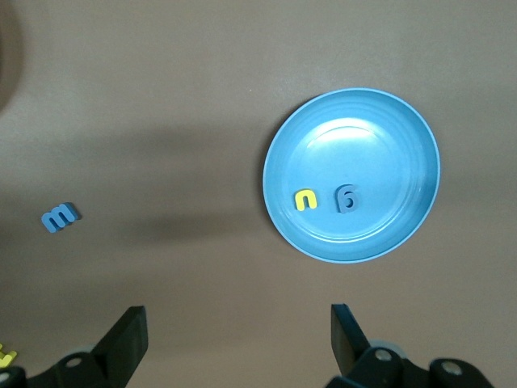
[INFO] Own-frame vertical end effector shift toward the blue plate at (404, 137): Up
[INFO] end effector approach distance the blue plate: 20 cm
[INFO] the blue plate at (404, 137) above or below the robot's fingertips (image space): Above
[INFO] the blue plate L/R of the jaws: Right
